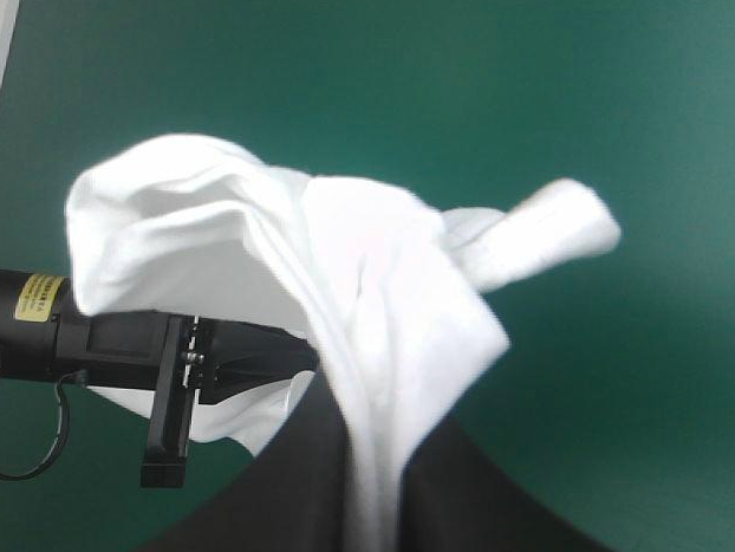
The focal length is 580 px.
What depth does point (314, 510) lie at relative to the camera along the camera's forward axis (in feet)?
0.23

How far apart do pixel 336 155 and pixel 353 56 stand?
0.07m

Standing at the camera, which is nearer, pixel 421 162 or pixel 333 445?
pixel 333 445

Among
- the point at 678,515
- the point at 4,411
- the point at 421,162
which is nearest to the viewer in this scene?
the point at 678,515

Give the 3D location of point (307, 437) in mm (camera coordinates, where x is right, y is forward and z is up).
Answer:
(-9, 88, -24)

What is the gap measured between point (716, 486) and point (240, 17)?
0.43 metres

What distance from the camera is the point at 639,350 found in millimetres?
258

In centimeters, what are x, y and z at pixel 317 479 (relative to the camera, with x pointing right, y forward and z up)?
(-0.6, 7.7, -2.6)

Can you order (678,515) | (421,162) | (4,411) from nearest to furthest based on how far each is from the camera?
1. (678,515)
2. (421,162)
3. (4,411)

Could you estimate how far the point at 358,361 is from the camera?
0.10 meters

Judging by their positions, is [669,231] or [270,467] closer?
[270,467]

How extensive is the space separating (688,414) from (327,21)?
314 millimetres

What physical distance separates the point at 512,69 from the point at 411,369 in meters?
0.25

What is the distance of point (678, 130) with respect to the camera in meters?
0.26

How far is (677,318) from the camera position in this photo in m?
0.25

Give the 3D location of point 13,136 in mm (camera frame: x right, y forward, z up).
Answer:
(-417, 686, 165)

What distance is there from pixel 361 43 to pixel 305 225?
0.960 feet

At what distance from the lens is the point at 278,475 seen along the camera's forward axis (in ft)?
0.26

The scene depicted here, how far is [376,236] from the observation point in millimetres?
108

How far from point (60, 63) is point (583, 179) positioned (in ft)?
1.94

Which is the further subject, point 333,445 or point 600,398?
point 600,398

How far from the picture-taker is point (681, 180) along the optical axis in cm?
25.4

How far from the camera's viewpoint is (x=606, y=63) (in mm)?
277
